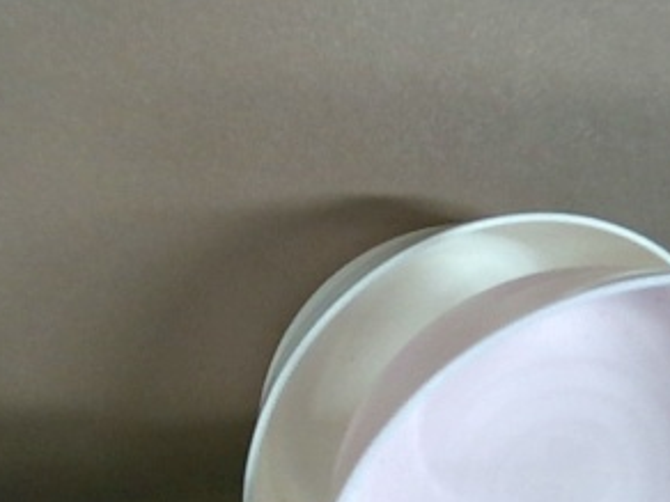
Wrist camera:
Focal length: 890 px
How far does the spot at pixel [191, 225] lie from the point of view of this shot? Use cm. 20.5 cm
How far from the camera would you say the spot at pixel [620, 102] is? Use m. 0.224 m
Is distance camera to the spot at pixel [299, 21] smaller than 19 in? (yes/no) Yes
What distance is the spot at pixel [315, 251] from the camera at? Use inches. 8.4 in
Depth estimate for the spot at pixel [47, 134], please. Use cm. 19.4 cm
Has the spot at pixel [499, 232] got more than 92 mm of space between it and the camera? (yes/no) Yes
